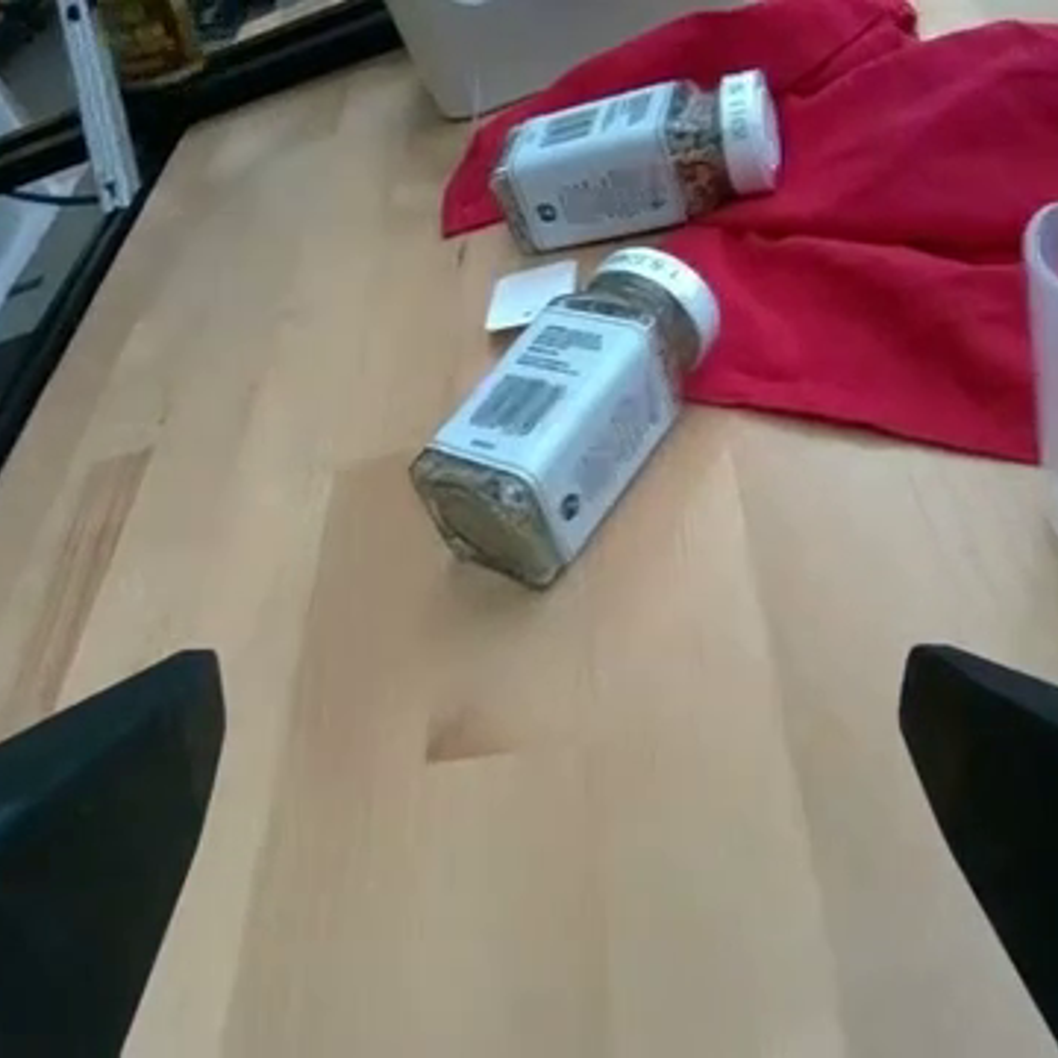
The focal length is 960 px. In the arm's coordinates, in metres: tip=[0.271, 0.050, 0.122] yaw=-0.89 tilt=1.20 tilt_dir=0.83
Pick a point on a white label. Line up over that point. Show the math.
White label: pixel (595, 174)
Going straight down, the gripper lands at: (745, 1053)
Gap right in the image ≈ 0.010 m (as if seen from straight overhead; perspective puts the point's pixel left of the landing spot)
Gap up in the image ≈ 0.298 m
Image right, in the arm's axes = (cos(yaw), sin(yaw)) = (cos(-0.89), sin(-0.89)) = (0.629, -0.777)
Image up, in the arm's axes = (-sin(yaw), cos(yaw)) = (0.777, 0.629)
Move = gap right × image right + gap up × image up = 0.010 × (0.629, -0.777) + 0.298 × (0.777, 0.629) = (0.238, 0.180) m
Target = tip + move = (0.271, 0.050) + (0.238, 0.180) = (0.509, 0.230) m
Length of the move = √(0.238² + 0.180²) = 0.298 m
Lined up to begin with (within 0.02 m)? 0.298 ≥ 0.02, so no
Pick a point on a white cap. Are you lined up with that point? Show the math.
White cap: pixel (750, 121)
Going straight down, the gripper lands at: (745, 1053)
Gap right in the image ≈ 0.069 m
Gap up in the image ≈ 0.287 m
Image right, in the arm's axes = (cos(yaw), sin(yaw)) = (cos(-0.89), sin(-0.89)) = (0.629, -0.777)
Image up, in the arm's axes = (-sin(yaw), cos(yaw)) = (0.777, 0.629)
Move = gap right × image right + gap up × image up = 0.069 × (0.629, -0.777) + 0.287 × (0.777, 0.629) = (0.266, 0.127) m
Target = tip + move = (0.271, 0.050) + (0.266, 0.127) = (0.537, 0.177) m
Length of the move = √(0.266² + 0.127²) = 0.295 m
Lined up (within 0.02 m)? 0.295 ≥ 0.02, so no
